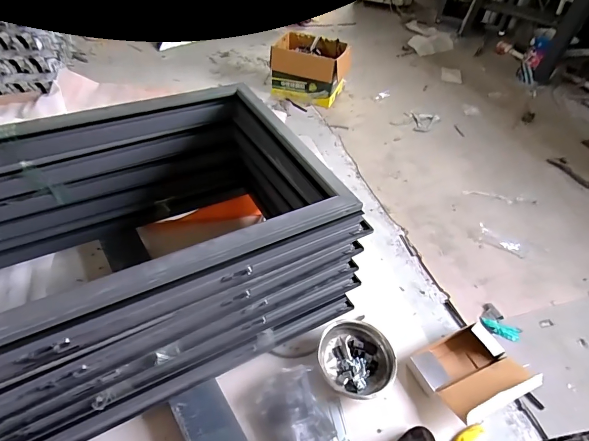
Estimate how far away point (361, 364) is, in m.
0.84
